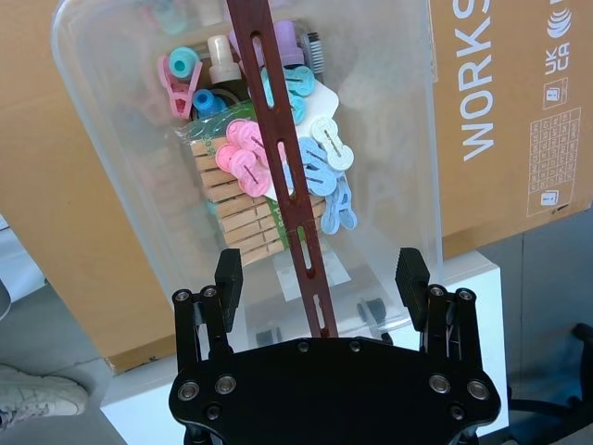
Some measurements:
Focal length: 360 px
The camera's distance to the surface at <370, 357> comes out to 11.8 centimetres.
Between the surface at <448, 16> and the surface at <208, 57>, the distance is 23.0 centimetres.
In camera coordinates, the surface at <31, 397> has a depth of 92.8 centimetres.
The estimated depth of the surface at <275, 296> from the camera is 33.7 centimetres.
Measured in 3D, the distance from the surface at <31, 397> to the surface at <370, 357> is 114.7 centimetres.
